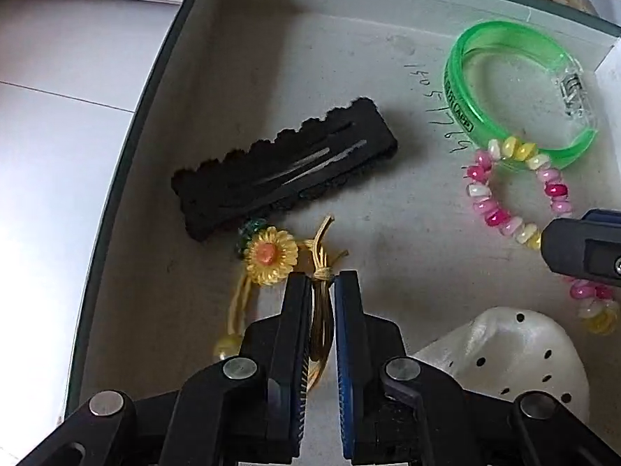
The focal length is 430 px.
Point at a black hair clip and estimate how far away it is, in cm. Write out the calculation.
Position in the image: (282, 173)
Edge pixels: (182, 210), (388, 128)
Apparent span = √((388 − 182)² + (210 − 128)²) = 222 px
Physical span ≈ 7.8 cm
Depth = focal length × physical span / apparent span = 430 × 7.8 / 222 = 15.1 cm
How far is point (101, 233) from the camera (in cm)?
11.1
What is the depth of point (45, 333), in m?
0.630
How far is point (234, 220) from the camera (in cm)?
14.2
